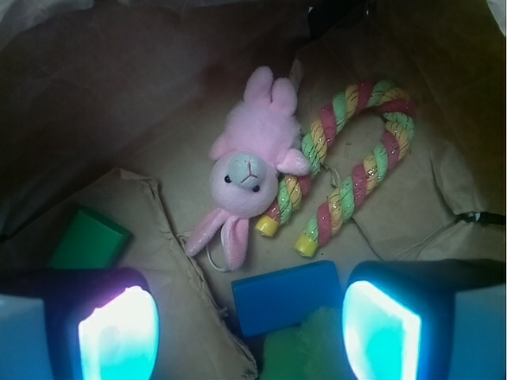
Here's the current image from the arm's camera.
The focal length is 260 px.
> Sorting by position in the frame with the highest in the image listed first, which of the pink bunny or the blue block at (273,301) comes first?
the pink bunny
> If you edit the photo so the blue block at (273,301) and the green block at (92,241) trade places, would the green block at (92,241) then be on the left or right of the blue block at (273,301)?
right
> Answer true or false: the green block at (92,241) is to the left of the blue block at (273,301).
true
